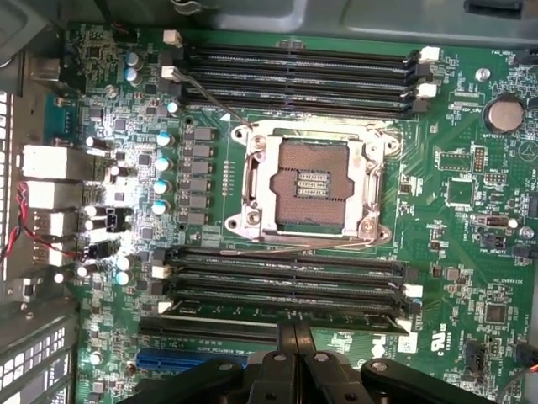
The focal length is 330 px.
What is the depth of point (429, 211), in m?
0.20
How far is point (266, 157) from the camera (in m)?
0.20
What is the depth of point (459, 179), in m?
0.20
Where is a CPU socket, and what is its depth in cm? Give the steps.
Location: (310, 188)
Edge pixels: (243, 179), (379, 189)
Apparent size = √((379 - 243)² + (189 - 179)²) = 136 px
True size ≈ 8.3 cm
Distance = focal length × true size / apparent size = 330 × 8.3 / 136 = 20.1 cm
